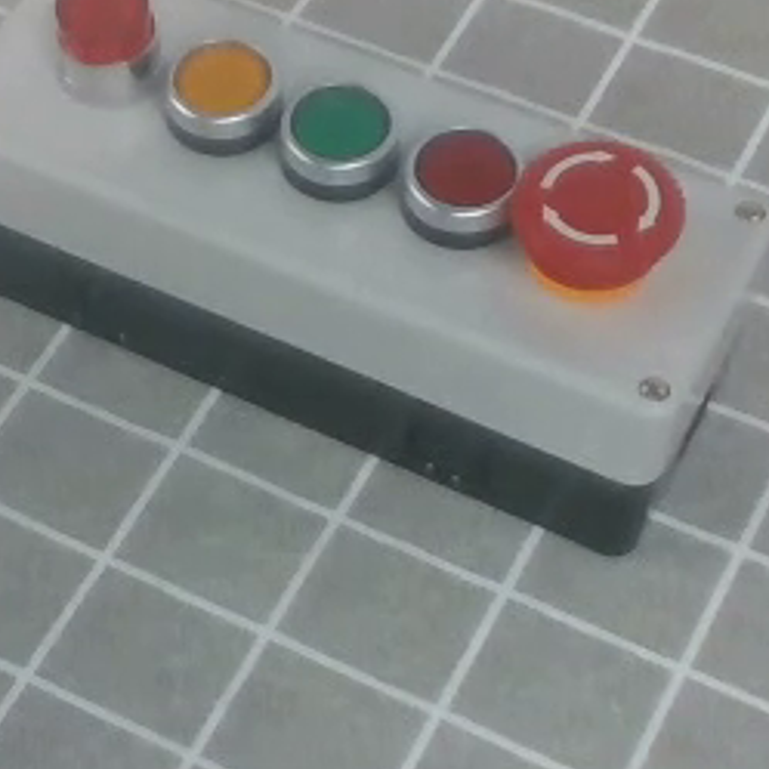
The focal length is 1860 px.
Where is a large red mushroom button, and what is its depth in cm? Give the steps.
Pixel: (600, 211)
Edge pixels: (514, 219), (684, 219)
Span in the image = 684 − 514 = 170 px
Physical span ≈ 3.8 cm
Distance = focal length × physical span ÷ span in the image = 1860 × 3.8 ÷ 170 = 41.6 cm
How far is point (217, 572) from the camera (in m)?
0.480
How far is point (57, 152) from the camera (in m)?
0.464
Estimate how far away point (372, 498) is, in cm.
49.0
